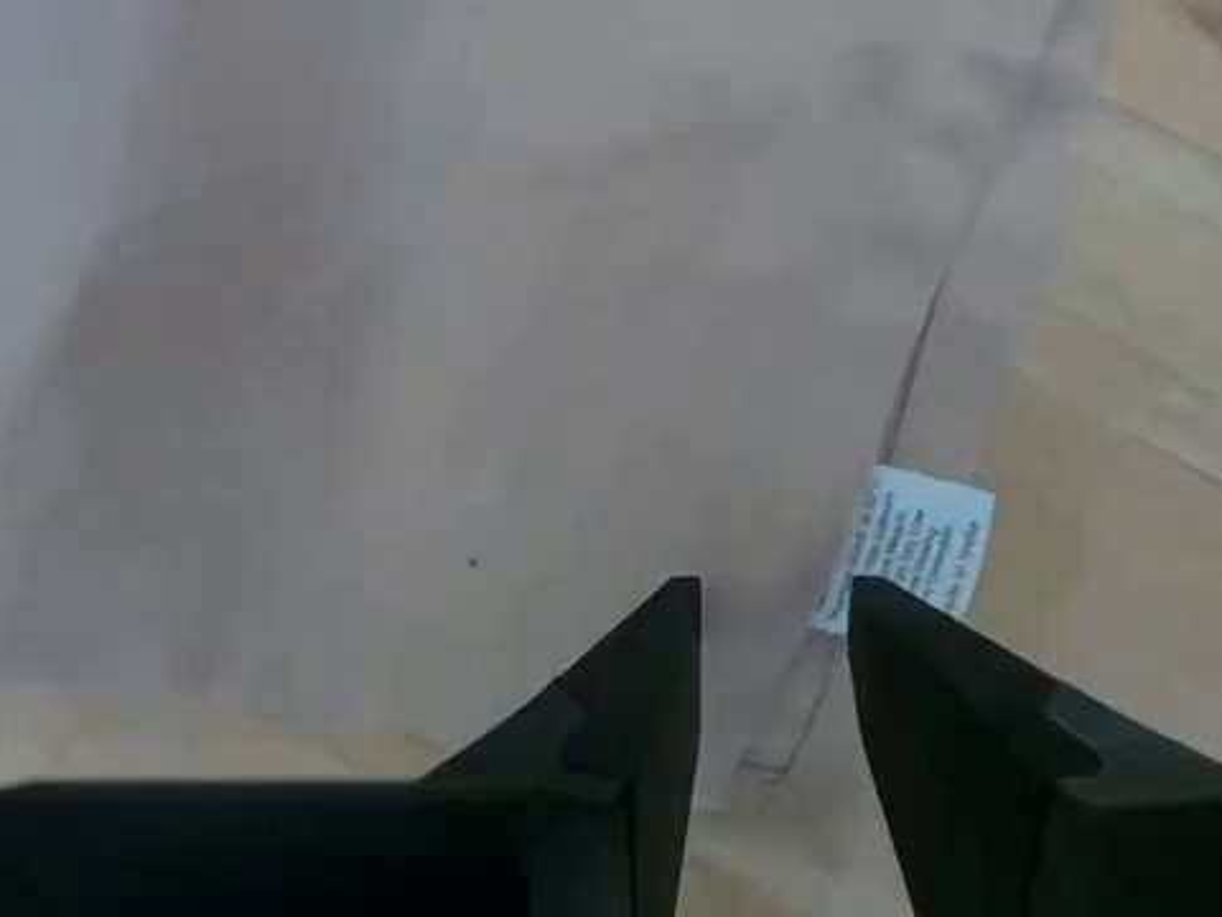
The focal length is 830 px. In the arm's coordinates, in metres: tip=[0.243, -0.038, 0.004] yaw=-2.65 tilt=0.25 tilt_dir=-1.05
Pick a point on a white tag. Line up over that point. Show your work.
White tag: at (907, 548)
Spot straight below the gripper: (763, 577)
Gap right in the image ~ 0.022 m
Gap up in the image ~ 0.004 m
Image right, in the arm's axes = (cos(yaw), sin(yaw)) = (cos(-2.65), sin(-2.65)) = (-0.882, -0.472)
Image up, in the arm's axes = (-sin(yaw), cos(yaw)) = (0.472, -0.882)
Move = gap right * image right + gap up * image up = 0.022 * (-0.882, -0.472) + 0.004 * (0.472, -0.882) = (-0.018, -0.014) m
New position = tip + move = (0.243, -0.038) + (-0.018, -0.014) = (0.225, -0.052) m
Length of the move = sqrt((-0.018)**2 + (-0.014)**2) = 0.023 m
Already lined up (within 0.02 m)? 0.023 >= 0.02, so no
